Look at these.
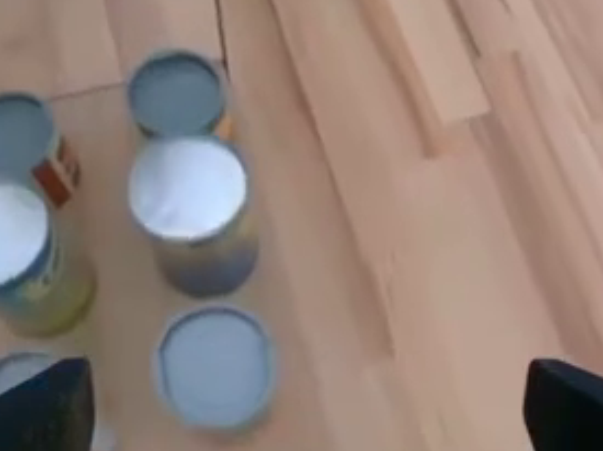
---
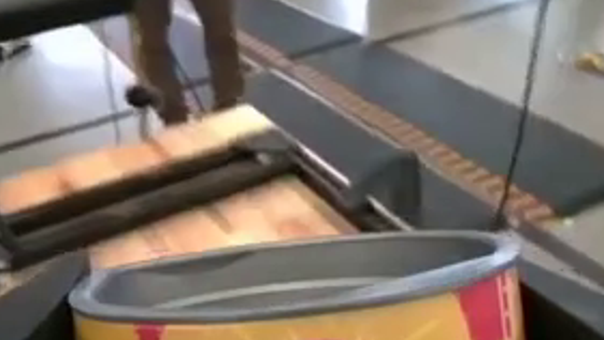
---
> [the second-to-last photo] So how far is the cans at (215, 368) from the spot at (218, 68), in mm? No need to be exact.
approximately 205 mm
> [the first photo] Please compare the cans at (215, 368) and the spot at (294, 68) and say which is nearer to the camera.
the cans at (215, 368)
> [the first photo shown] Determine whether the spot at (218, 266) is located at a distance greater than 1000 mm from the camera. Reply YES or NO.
NO
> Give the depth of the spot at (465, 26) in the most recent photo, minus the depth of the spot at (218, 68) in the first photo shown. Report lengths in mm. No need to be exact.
3031 mm
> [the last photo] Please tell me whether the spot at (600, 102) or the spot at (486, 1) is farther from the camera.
the spot at (486, 1)
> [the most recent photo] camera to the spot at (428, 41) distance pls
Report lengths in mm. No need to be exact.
approximately 3358 mm
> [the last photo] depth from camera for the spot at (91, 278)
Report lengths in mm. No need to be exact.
approximately 96 mm
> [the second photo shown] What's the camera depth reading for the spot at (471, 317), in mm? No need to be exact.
approximately 78 mm
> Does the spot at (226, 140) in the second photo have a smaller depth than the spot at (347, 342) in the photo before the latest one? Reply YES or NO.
NO
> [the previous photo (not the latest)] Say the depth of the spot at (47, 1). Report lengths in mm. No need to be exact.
approximately 617 mm
